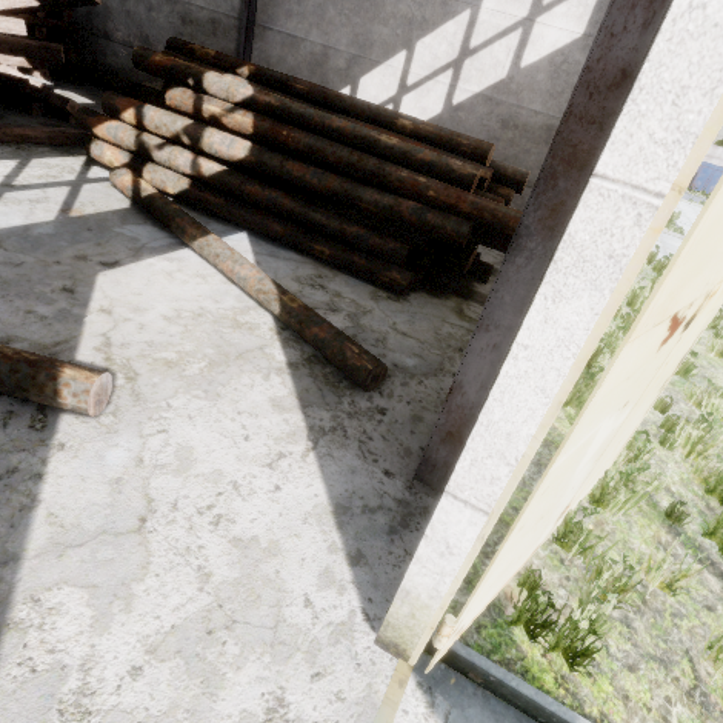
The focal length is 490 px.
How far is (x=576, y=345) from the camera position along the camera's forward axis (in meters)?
1.58

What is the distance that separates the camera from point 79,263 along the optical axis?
17.3 ft

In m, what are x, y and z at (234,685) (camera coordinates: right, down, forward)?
(-0.59, 1.52, 2.37)

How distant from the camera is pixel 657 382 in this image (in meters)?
3.10

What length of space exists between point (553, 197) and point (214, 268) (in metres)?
4.39

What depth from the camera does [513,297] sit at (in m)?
2.89

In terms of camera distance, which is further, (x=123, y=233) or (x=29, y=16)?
(x=29, y=16)

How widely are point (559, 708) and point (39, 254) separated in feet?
19.4

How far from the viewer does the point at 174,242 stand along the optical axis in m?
6.31

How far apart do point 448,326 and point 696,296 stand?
4100mm

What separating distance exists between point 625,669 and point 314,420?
2671mm

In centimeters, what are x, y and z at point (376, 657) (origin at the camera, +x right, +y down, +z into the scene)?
(8, 156, 262)

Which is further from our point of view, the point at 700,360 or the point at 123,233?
the point at 700,360

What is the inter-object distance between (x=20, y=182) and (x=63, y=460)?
5.35 metres

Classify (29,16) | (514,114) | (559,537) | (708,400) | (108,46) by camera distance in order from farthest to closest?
(108,46)
(29,16)
(514,114)
(708,400)
(559,537)

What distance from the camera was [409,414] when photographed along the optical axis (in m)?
4.46

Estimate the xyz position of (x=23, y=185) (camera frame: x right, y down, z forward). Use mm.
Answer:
(-4463, -2338, 6644)

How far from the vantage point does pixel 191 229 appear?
20.0ft

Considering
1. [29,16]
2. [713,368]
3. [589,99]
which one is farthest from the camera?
[29,16]

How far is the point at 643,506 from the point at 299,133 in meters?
6.05

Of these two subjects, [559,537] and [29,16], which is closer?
[559,537]

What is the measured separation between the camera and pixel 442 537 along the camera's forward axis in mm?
2158

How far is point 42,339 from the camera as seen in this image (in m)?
4.12
